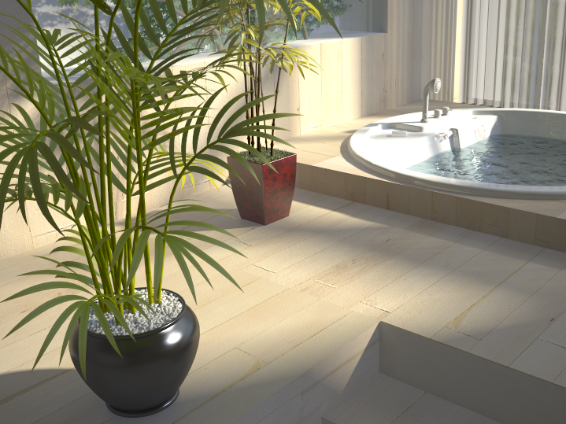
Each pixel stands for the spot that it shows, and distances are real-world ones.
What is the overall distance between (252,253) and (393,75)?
6.94 feet

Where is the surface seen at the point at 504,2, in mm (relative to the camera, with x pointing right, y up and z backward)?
(1451, 1370, -4448)

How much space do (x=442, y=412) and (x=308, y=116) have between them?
2.14 metres

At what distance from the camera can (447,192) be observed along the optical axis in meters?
2.73

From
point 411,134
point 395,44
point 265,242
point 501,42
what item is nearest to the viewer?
point 265,242

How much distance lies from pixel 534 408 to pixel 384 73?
2765 millimetres

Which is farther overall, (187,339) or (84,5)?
(84,5)

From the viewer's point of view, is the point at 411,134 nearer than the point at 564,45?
Yes

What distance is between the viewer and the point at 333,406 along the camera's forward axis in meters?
1.94

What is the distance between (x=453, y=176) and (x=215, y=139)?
3.73ft

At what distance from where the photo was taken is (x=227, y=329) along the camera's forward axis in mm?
2036

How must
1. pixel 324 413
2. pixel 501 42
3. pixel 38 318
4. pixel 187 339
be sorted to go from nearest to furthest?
pixel 187 339, pixel 324 413, pixel 38 318, pixel 501 42

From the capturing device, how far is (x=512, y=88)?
4598 mm

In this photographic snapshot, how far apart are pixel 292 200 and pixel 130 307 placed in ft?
4.92

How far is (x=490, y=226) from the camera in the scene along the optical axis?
261 centimetres

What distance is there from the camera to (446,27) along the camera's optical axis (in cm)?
459

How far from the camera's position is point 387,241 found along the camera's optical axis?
2605mm

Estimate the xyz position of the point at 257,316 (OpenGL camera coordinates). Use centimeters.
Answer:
(-8, -31, -210)

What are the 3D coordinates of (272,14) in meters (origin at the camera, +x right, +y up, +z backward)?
(-0.05, 0.98, -3.44)

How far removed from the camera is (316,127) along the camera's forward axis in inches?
149

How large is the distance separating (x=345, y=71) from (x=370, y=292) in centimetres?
198

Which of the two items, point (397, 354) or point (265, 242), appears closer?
point (397, 354)

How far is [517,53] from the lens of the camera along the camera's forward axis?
4.46 metres
